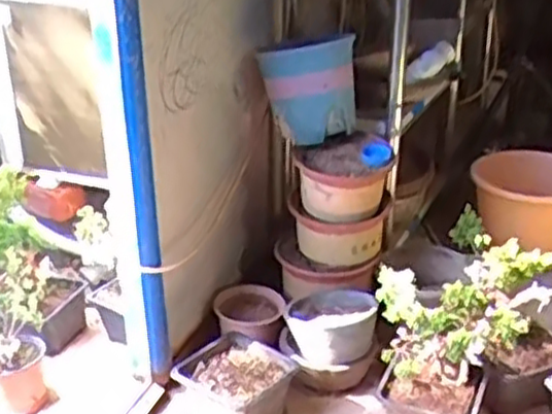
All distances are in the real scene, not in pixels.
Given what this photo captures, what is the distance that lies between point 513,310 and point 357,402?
337 mm

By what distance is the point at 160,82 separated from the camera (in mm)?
1371

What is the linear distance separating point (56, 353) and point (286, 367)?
590 millimetres

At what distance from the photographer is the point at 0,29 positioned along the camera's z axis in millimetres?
2198

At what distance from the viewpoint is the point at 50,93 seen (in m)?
2.187

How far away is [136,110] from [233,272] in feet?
1.572

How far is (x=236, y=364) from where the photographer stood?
1.472 metres

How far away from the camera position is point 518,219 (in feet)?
6.927

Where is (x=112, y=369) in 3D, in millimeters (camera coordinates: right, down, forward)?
(-334, 332, 1594)

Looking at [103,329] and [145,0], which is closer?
[145,0]

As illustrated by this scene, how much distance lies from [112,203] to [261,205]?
343 millimetres

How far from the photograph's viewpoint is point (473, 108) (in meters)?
2.375

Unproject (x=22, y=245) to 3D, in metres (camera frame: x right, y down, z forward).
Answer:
(-0.557, 0.085, 1.711)

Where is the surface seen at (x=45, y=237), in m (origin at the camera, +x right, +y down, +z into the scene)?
(-0.602, 0.079, 2.039)

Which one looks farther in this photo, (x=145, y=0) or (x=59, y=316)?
(x=59, y=316)

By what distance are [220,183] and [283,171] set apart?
0.173 meters

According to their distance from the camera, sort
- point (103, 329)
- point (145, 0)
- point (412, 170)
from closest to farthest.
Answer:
point (145, 0)
point (103, 329)
point (412, 170)

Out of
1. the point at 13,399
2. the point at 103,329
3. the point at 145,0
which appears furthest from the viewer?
the point at 103,329

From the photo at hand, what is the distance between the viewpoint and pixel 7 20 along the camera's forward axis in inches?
85.51

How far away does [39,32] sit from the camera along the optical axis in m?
2.100

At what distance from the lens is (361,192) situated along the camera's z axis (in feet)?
5.117

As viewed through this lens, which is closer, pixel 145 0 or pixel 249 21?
pixel 145 0

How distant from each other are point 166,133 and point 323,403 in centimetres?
59.5
